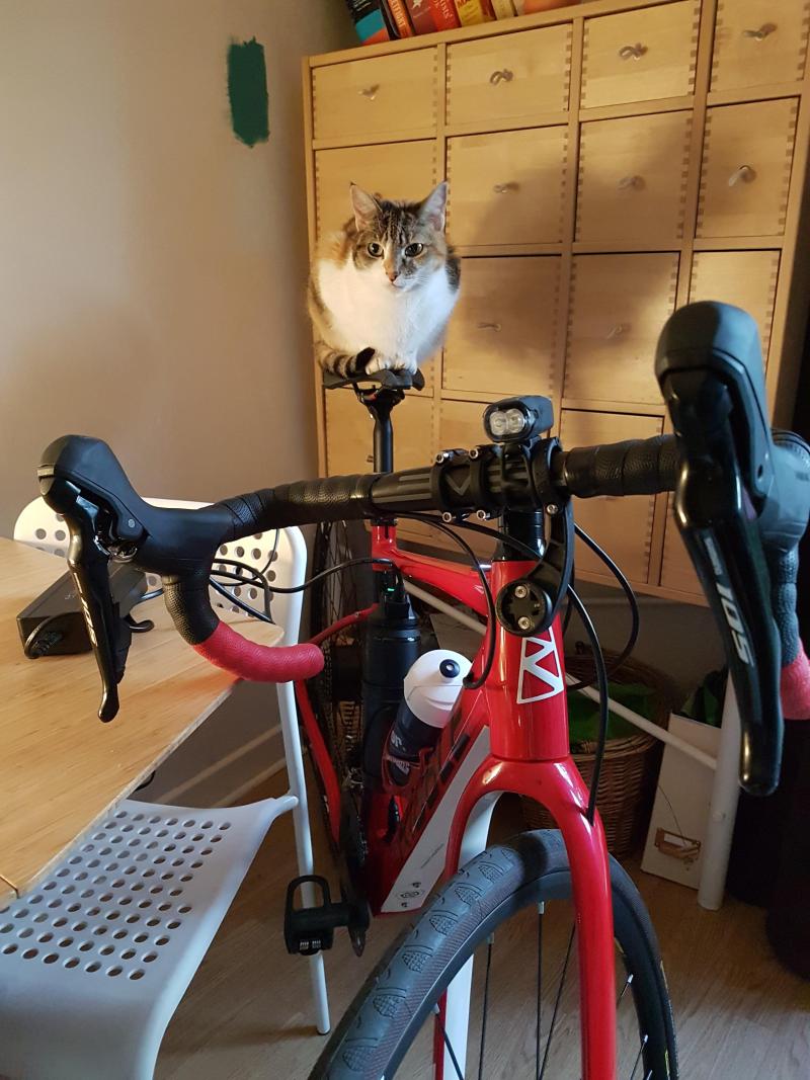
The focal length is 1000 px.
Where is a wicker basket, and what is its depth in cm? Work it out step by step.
Location: (619, 762)
Edge pixels: (609, 849), (638, 661)
Span in the image = sqrt((638 - 609)^2 + (849 - 661)^2) = 190 px
True span: about 27.8 cm
Distance from the camera = focal length * true span / span in the image = 1000 * 27.8 / 190 = 146.3 cm
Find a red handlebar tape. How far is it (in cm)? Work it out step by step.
Location: (259, 658)
Edge pixels: (192, 646), (322, 669)
Span in the image = sqrt((322 - 192)^2 + (669 - 646)^2) = 132 px
True span: about 9.7 cm
Distance from the camera = focal length * true span / span in the image = 1000 * 9.7 / 132 = 73.5 cm
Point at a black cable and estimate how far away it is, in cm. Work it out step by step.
Location: (602, 698)
Edge pixels: (572, 589), (592, 824)
Span in the image = sqrt((592 - 572)^2 + (824 - 589)^2) = 236 px
True span: about 15.8 cm
Distance from the camera = focal length * true span / span in the image = 1000 * 15.8 / 236 = 66.9 cm
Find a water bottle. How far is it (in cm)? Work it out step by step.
Location: (423, 710)
Edge pixels: (391, 784), (450, 650)
Span in the image = sqrt((450 - 391)^2 + (784 - 650)^2) = 146 px
True span: about 14.1 cm
Distance from the camera = focal length * true span / span in the image = 1000 * 14.1 / 146 = 96.6 cm
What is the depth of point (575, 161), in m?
1.225
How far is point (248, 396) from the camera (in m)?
1.559
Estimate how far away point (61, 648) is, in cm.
83.2
